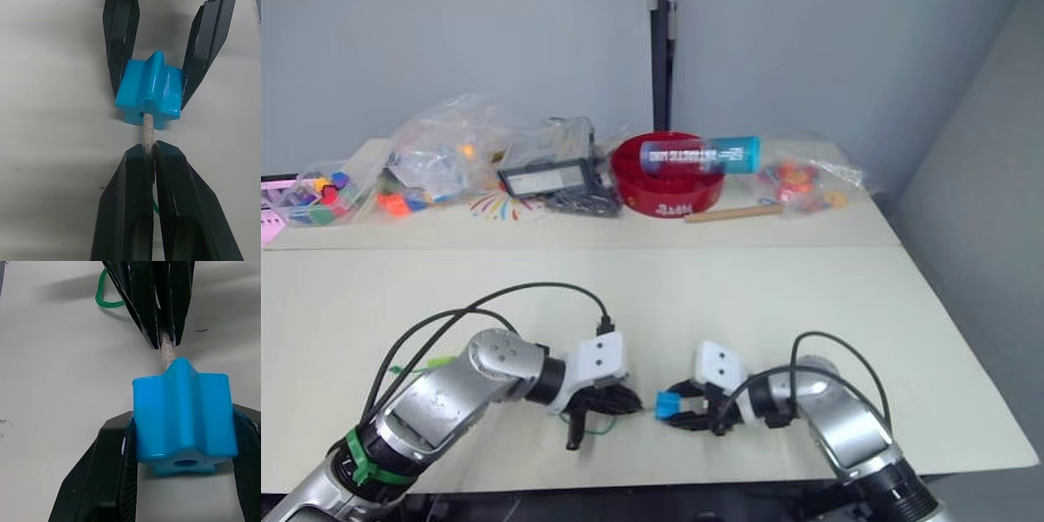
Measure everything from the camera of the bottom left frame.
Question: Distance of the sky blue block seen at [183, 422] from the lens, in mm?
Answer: 76 millimeters

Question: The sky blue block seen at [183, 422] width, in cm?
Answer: 3.0 centimeters

